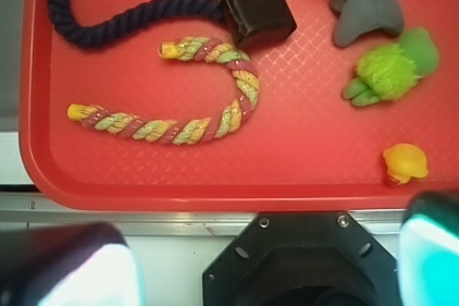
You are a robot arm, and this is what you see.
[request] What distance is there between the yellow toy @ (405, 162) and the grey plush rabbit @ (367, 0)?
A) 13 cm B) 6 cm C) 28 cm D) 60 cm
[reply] A
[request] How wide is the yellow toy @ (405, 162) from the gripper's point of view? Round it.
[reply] 3 cm
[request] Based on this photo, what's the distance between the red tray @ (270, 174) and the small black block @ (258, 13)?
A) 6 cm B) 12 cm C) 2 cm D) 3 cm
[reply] B
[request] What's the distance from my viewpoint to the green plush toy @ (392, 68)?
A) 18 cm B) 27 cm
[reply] B
